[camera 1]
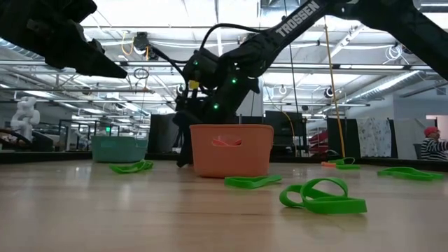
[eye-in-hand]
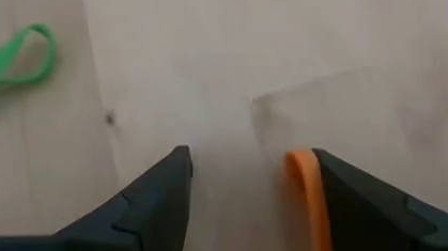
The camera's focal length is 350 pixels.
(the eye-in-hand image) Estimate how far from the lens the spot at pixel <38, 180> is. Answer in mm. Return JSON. {"estimate_mm": 94}
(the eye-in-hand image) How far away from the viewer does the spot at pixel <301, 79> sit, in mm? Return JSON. {"estimate_mm": 99}
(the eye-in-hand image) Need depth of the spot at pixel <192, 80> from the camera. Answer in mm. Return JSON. {"estimate_mm": 99}
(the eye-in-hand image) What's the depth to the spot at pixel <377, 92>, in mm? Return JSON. {"estimate_mm": 100}
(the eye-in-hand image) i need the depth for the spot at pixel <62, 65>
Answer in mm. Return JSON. {"estimate_mm": 98}
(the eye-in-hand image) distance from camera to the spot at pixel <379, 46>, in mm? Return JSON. {"estimate_mm": 101}
